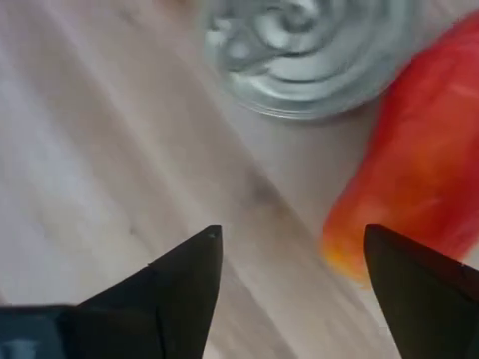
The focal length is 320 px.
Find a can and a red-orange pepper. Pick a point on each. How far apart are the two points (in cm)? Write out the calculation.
Can: at (305, 56), depth ≈ 12.2 cm
Red-orange pepper: at (474, 99), depth ≈ 10.1 cm
Offset in the image plane ≈ 5.5 cm
Depth offset = 12.2 - 10.1 = 2.1 cm
Straight-line distance = √(offset in the image plane² + depth offset²) = √(5.5² + 2.1²) = 5.9 cm
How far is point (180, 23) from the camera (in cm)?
17.1
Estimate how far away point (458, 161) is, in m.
0.102
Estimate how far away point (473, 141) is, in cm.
10.1
